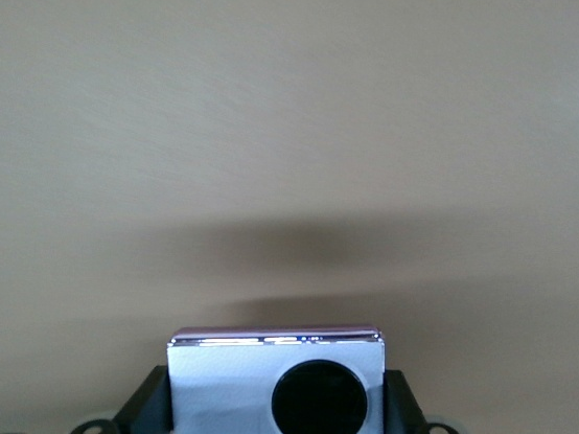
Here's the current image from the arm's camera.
Tell me the distance from the viewpoint to pixel x=381, y=143. (in inches)
roughly 8.8 inches

Pixel x=121, y=136 and the lavender phone at pixel x=228, y=392: which one is nearer to the camera?
the lavender phone at pixel x=228, y=392

Are the camera and pixel x=404, y=296 less than 4.2 inches apart? (Y/N)
N

what is distance between pixel x=121, y=136 and the lavender phone at pixel x=228, y=392
(in inches)
roughly 5.6 inches

Estimate the distance from the camera to pixel x=117, y=97. (in inches)
roughly 8.3 inches

